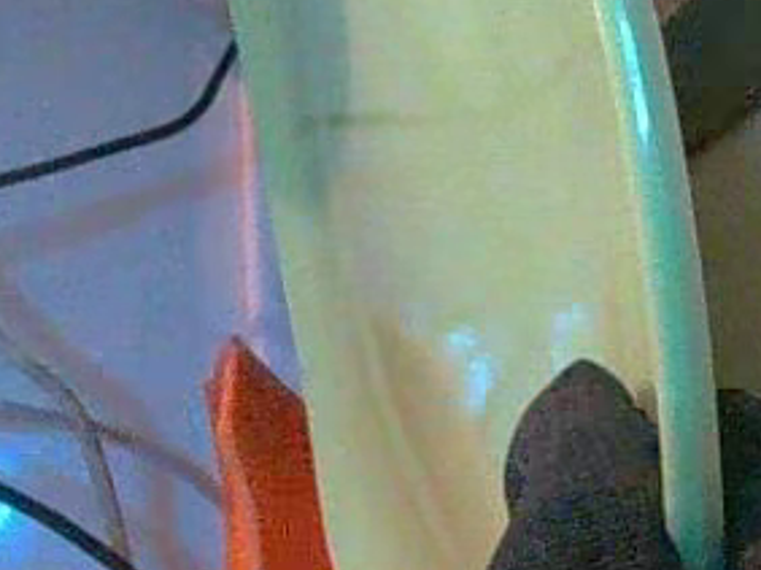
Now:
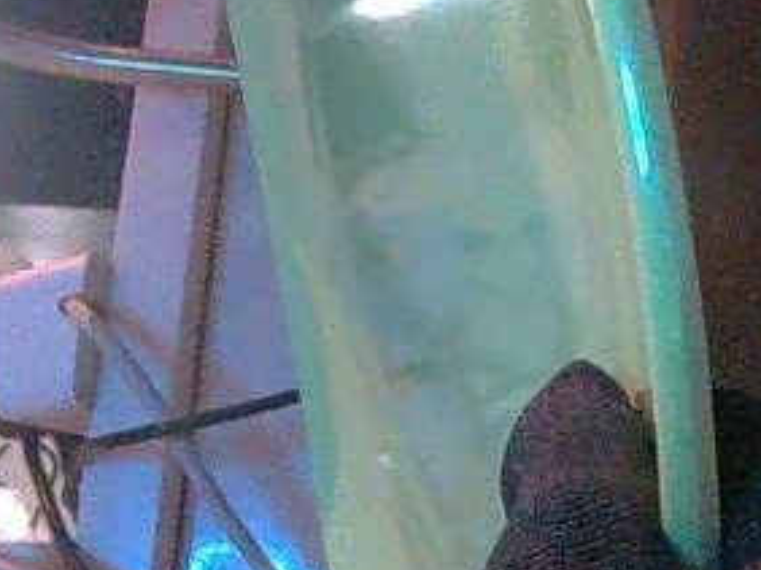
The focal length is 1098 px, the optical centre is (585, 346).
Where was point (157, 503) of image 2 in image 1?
out of view
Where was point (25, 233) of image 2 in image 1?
out of view
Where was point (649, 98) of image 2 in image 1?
moved
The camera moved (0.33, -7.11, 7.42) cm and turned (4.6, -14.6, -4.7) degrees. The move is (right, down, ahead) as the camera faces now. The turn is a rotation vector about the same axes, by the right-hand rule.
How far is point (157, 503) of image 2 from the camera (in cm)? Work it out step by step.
Same point in image 1: out of view, so can't triangulate
Depth: about 48.6 cm
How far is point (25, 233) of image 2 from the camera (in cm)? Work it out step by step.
Same point in image 1: out of view, so can't triangulate
Depth: about 66.4 cm
